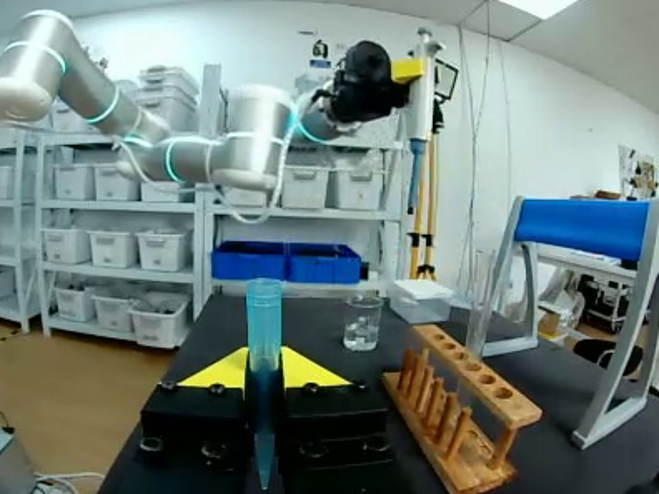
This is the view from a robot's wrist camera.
Depth to the spot at pixel column 158, row 371, please. Answer in metres.
Answer: ~1.73 m
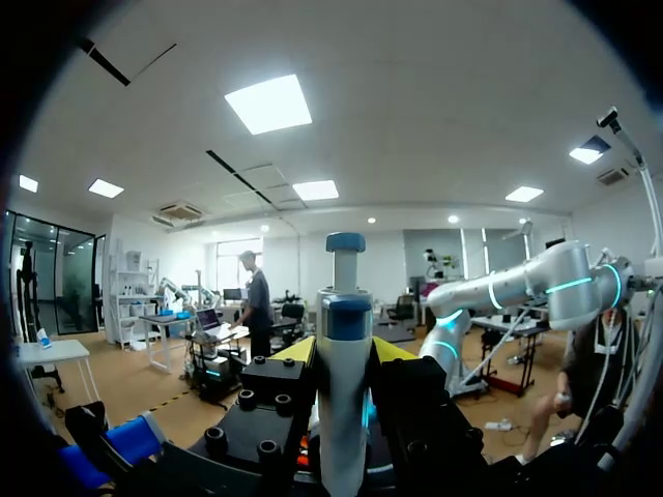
Depth to the spot at pixel column 498, row 156, please. Answer in metres.
Answer: ~2.03 m
